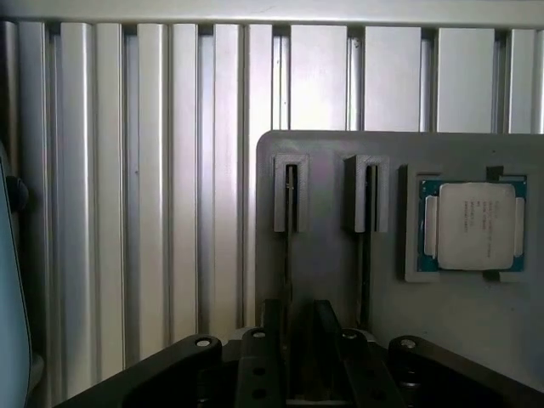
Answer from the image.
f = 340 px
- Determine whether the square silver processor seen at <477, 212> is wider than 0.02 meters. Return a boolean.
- true
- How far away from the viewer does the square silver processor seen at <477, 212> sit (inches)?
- about 6.3 inches
